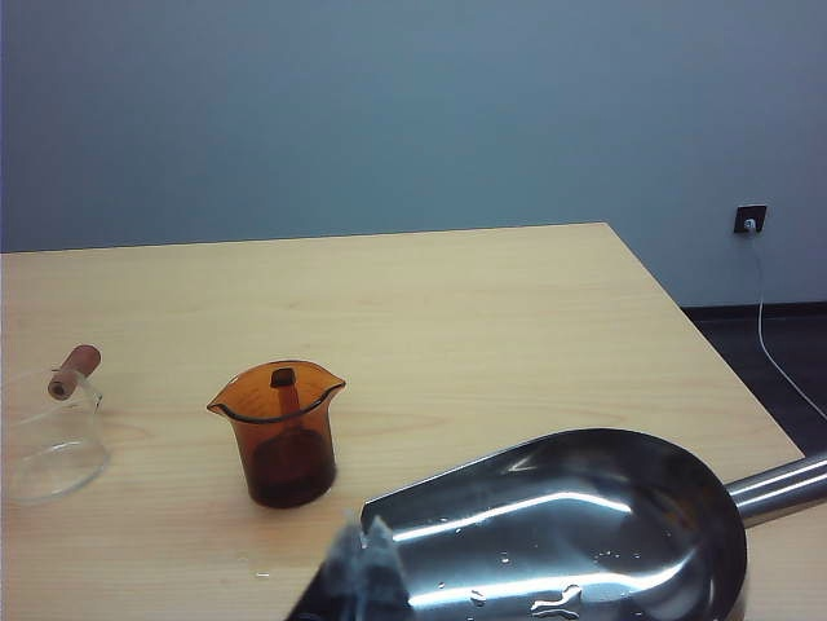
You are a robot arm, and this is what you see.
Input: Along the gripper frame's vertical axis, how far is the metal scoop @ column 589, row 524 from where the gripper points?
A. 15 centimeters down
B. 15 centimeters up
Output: A
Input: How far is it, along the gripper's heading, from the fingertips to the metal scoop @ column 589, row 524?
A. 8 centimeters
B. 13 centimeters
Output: B
